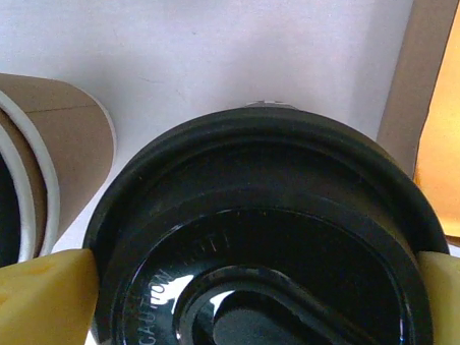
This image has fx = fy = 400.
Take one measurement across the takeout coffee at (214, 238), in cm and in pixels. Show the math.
True span: about 8.7 cm
Opposite edges: (84, 238), (444, 238)
Span in pixels = 444 - 84 = 360 px
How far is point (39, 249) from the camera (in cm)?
11.0
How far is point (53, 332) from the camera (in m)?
0.076
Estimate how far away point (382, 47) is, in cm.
19.8
